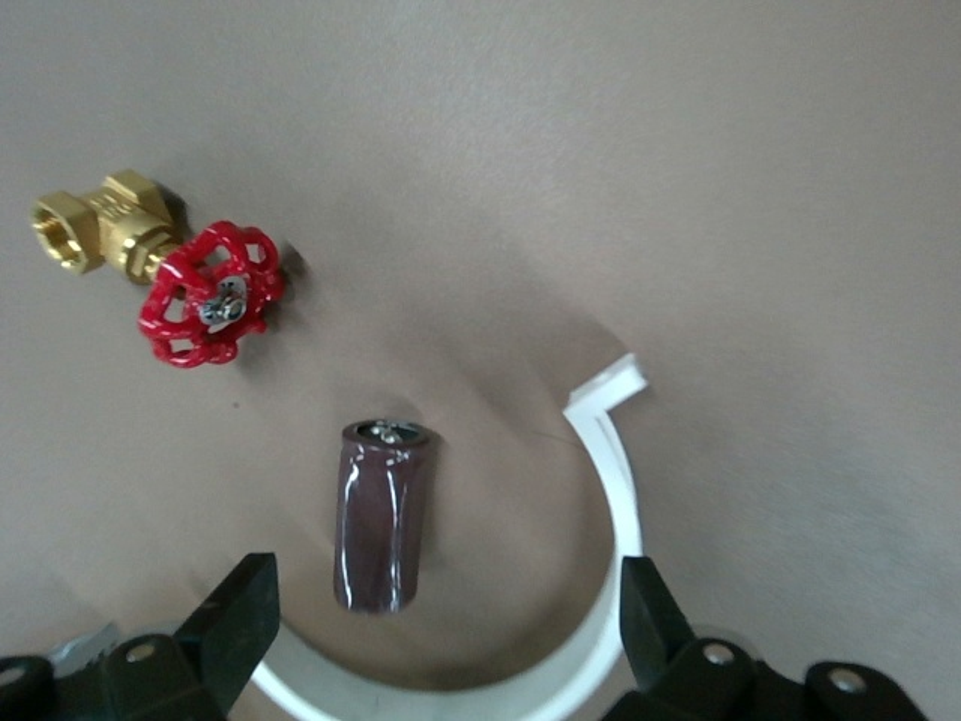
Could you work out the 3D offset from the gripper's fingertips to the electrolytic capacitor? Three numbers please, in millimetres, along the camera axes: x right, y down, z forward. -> (-23, -13, 29)
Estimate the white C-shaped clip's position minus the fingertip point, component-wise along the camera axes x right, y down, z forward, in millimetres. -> (54, -15, 15)
